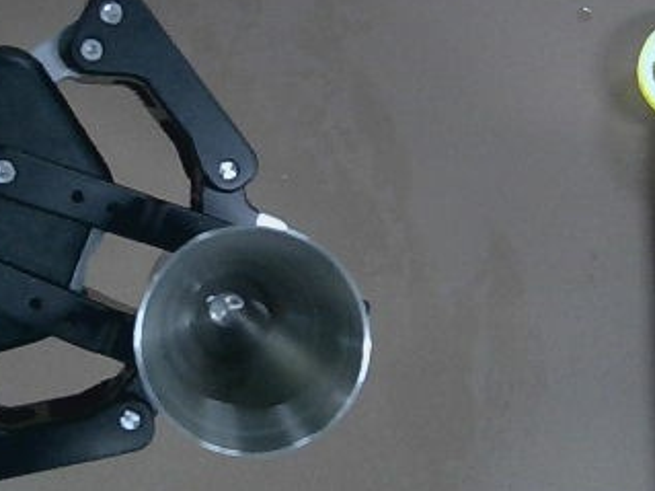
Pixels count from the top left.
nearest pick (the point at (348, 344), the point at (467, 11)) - the point at (348, 344)
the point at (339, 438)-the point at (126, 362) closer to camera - the point at (126, 362)
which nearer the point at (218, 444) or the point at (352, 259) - the point at (218, 444)
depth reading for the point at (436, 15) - 0.468 m
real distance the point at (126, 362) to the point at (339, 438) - 0.238 m
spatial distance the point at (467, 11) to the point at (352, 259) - 0.135 m
